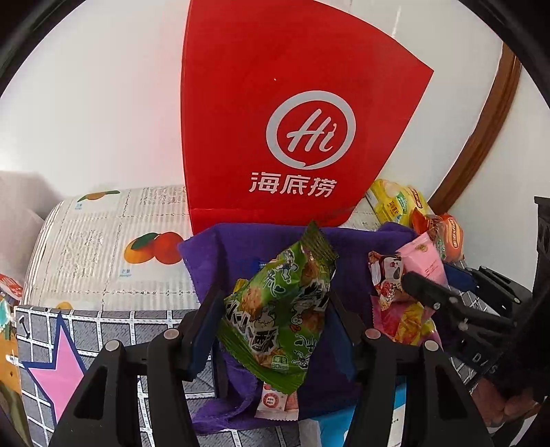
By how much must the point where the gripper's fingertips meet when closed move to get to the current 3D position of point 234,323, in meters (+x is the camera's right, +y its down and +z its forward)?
(-0.018, 0.009, -0.028)

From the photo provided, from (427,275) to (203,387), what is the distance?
0.705ft

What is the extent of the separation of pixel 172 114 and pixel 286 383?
1.010 feet

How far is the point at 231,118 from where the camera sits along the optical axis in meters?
0.144

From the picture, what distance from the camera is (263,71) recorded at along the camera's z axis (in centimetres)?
11.4

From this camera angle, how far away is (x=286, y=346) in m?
0.097

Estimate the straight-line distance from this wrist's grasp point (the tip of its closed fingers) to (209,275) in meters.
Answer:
0.086

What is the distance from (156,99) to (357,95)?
0.766 ft

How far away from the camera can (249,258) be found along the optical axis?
23.9 cm

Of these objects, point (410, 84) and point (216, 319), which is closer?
point (216, 319)

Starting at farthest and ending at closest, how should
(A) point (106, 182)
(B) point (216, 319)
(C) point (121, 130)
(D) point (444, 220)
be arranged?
(D) point (444, 220) > (A) point (106, 182) > (C) point (121, 130) > (B) point (216, 319)

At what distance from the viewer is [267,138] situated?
166 millimetres

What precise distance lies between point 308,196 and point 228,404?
8.74 inches

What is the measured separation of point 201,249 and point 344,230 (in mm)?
182

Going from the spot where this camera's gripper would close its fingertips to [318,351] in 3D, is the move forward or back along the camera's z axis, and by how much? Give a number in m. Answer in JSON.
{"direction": "forward", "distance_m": 0.061}

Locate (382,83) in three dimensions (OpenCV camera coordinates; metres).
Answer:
(0.097, -0.135, 0.128)

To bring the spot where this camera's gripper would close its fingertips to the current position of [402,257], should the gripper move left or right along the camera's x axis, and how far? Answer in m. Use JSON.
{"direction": "right", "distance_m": 0.101}

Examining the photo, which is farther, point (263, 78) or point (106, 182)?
point (106, 182)

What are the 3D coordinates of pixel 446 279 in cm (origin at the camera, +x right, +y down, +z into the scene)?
(15.2, 3.5, 13.3)

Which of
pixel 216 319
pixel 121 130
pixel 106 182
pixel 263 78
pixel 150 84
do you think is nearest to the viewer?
pixel 216 319

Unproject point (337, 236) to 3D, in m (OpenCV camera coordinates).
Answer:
(0.087, -0.004, 0.268)

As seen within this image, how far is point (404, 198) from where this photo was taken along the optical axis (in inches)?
13.21

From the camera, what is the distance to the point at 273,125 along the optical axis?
0.510 feet

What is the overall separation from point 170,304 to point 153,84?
264 mm

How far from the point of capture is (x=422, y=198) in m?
0.379

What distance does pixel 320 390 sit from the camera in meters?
0.166

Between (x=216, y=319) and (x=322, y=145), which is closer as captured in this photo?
(x=216, y=319)
